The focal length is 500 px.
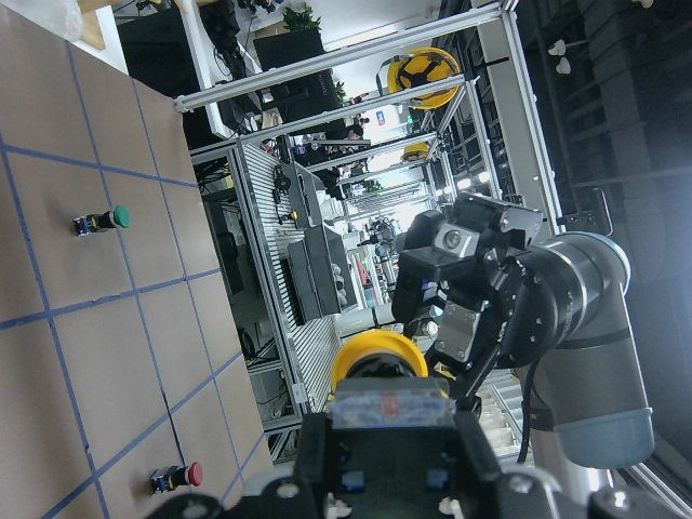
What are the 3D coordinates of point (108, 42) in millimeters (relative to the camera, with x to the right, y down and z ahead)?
(-596, -543, 1240)

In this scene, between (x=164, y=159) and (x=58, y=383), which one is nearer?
(x=58, y=383)

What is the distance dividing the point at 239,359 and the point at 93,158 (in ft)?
2.237

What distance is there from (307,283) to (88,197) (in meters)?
1.468

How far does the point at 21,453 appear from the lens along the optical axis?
596mm

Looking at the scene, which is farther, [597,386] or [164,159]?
[164,159]

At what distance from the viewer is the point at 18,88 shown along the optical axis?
0.758 m

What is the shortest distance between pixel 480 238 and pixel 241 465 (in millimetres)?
1140

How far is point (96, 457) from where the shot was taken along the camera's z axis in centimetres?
72.6

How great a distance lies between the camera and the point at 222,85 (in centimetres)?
138.5

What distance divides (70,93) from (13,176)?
0.878ft

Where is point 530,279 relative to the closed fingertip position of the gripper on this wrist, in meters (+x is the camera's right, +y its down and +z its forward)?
(0.093, -0.047, 0.132)

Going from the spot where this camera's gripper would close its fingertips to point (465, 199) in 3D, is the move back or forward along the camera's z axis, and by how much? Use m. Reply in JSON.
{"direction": "forward", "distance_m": 0.107}

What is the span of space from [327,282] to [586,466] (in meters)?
1.916

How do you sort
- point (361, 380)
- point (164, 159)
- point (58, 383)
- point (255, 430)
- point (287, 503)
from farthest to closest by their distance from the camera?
1. point (255, 430)
2. point (164, 159)
3. point (58, 383)
4. point (361, 380)
5. point (287, 503)

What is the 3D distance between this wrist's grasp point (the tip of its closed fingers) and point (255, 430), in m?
1.313

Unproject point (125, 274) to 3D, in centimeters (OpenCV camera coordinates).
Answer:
(-41.2, 2.3, 92.7)

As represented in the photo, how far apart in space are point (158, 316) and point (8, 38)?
533 mm

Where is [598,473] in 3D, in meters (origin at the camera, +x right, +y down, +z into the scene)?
(0.217, 0.184, 0.436)

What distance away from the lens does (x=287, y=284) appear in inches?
88.20

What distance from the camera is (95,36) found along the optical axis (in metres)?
1.177

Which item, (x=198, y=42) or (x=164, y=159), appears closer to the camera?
(x=164, y=159)

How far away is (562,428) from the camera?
1.333ft

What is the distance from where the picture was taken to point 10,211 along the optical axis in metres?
0.677

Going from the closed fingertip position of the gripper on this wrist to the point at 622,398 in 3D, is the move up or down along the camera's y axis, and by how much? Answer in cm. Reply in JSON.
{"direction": "down", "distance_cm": 5.0}

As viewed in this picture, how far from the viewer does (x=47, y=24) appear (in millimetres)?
910

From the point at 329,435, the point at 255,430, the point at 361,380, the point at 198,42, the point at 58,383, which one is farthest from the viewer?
the point at 198,42
